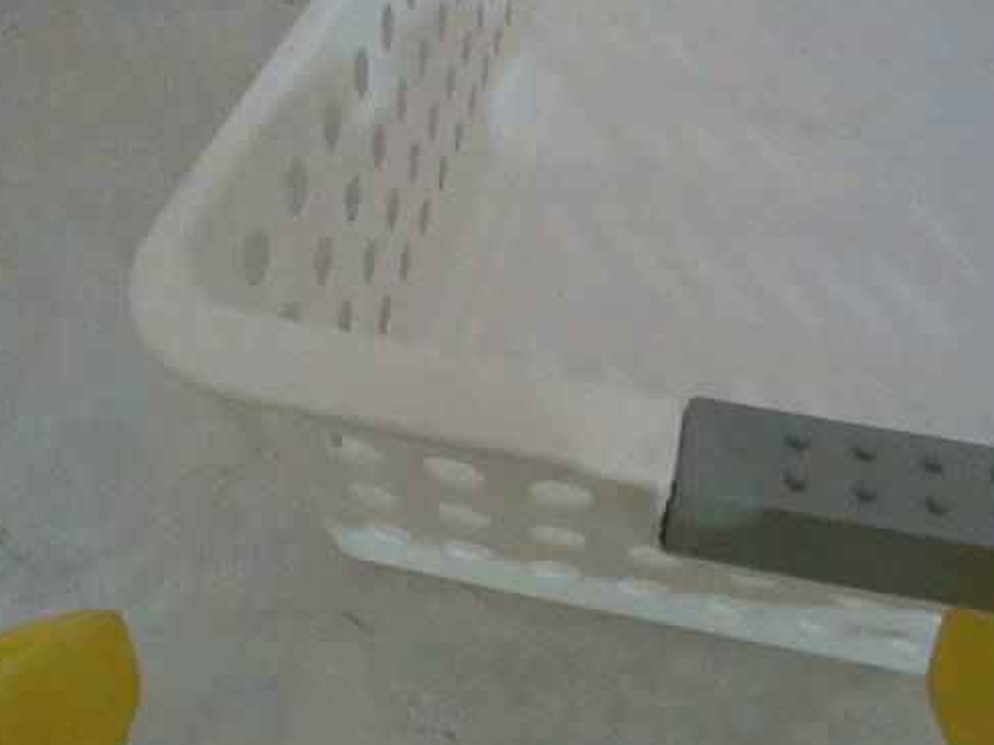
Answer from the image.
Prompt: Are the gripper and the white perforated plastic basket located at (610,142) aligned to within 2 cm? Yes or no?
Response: No

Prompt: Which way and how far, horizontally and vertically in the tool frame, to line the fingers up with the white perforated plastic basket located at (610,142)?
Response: Right: 2.4 cm; up: 2.6 cm

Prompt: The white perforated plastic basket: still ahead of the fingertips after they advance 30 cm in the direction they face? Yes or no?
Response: No

